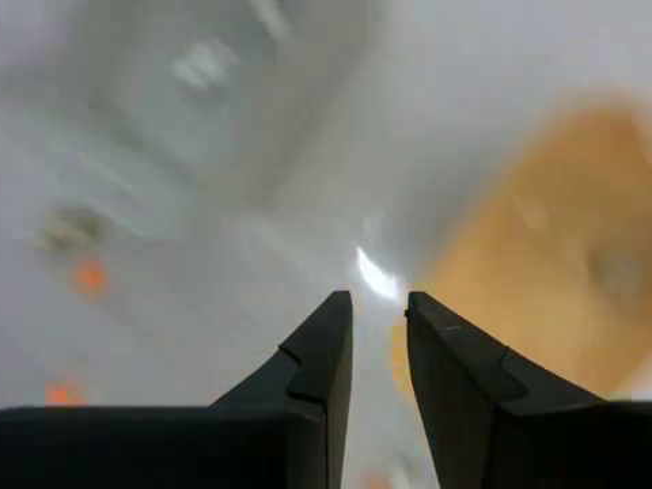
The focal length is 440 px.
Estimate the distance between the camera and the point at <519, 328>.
~23.3 centimetres

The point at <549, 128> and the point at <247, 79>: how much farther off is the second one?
~4.4 centimetres

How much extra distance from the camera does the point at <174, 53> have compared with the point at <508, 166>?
~5.0 centimetres

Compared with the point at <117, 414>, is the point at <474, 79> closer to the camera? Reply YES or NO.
NO

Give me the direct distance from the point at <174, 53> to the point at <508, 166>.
~21.4 centimetres

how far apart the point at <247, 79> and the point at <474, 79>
~13.2 centimetres

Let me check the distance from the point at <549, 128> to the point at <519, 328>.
~10.7 centimetres

